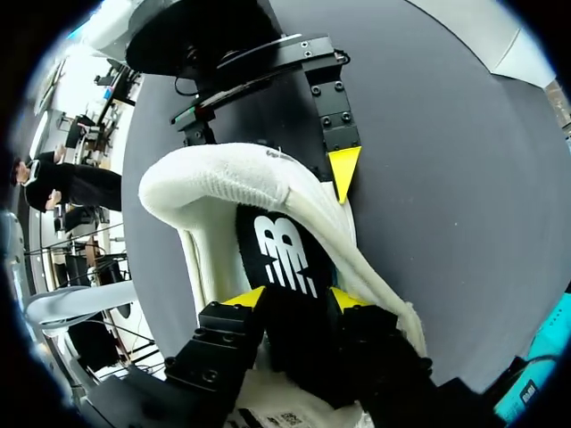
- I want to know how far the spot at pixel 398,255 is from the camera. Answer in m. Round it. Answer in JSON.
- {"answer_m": 0.13}
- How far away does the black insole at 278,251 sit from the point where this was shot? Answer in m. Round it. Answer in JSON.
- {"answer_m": 0.11}
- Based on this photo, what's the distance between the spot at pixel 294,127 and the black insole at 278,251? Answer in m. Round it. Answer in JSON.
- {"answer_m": 0.11}
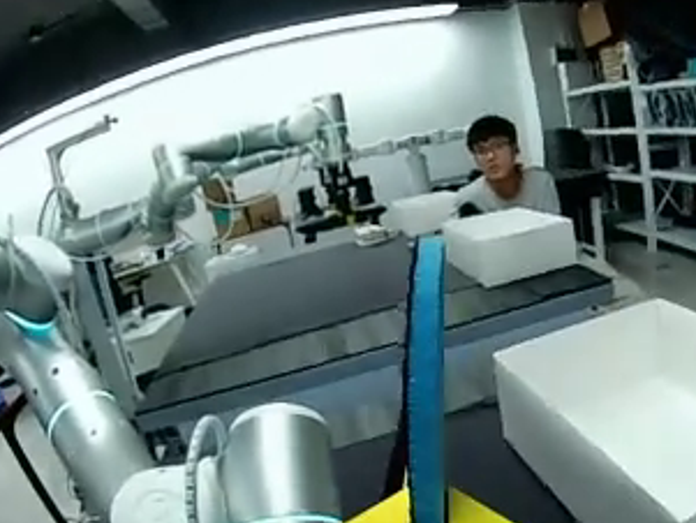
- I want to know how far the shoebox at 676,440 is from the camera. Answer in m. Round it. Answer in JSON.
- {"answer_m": 0.50}
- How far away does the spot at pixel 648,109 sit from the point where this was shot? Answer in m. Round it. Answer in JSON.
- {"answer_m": 3.23}
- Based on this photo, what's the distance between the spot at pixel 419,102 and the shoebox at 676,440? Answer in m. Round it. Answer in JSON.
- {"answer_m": 4.37}
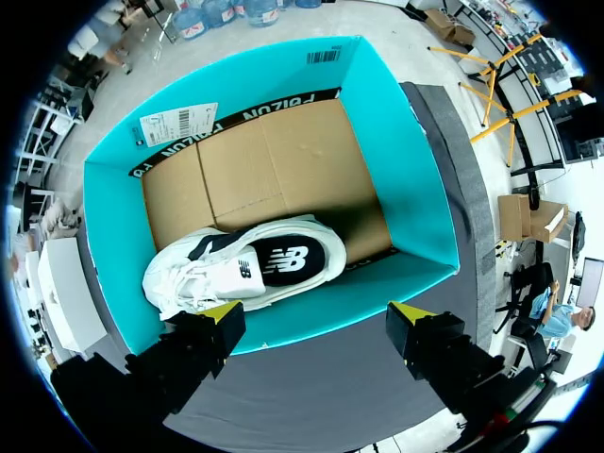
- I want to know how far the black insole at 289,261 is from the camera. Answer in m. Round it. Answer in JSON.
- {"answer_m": 0.22}
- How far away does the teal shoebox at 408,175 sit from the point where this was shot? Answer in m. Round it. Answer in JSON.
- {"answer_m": 0.20}
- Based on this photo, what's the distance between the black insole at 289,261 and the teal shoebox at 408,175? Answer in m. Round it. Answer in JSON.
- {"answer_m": 0.17}
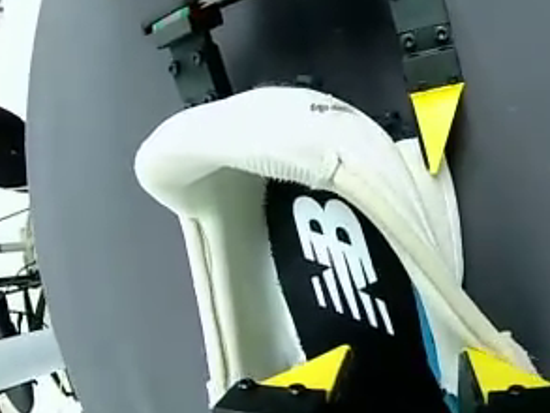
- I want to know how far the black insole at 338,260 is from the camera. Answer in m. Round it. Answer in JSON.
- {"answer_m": 0.12}
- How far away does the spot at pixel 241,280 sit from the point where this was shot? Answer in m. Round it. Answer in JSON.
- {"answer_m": 0.12}
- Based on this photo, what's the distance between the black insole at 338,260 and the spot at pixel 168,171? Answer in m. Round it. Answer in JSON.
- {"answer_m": 0.06}
